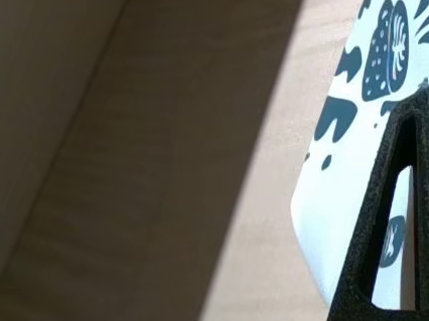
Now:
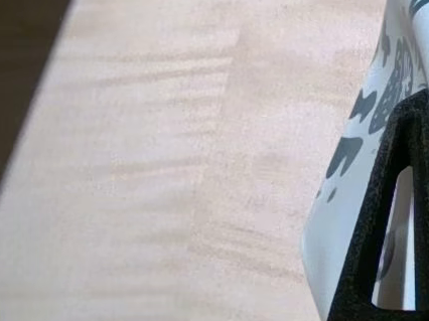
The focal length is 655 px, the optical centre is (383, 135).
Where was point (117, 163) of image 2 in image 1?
hidden
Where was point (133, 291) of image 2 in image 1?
hidden
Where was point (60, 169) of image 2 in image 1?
[304, 125]
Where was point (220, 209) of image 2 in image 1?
out of view
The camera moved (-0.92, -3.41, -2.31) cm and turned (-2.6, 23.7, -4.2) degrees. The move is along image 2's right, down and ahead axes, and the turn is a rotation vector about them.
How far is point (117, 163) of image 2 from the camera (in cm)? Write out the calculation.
Match in image 1: hidden, so can't triangulate
Depth ≈ 24.4 cm
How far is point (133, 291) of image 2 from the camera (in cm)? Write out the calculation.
Match in image 1: hidden, so can't triangulate
Depth ≈ 22.1 cm
